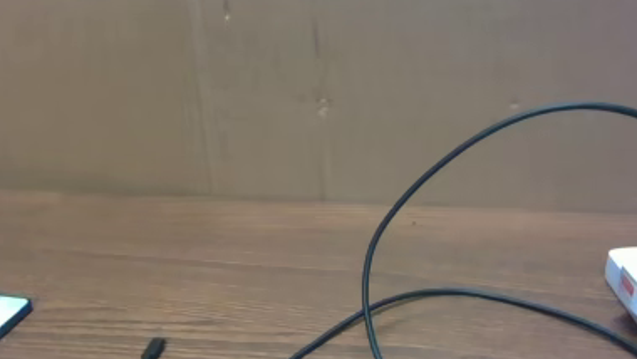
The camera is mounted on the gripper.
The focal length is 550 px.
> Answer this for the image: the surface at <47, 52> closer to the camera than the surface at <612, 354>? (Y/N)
N
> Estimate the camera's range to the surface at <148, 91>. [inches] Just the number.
26.4
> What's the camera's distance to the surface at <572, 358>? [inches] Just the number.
15.2
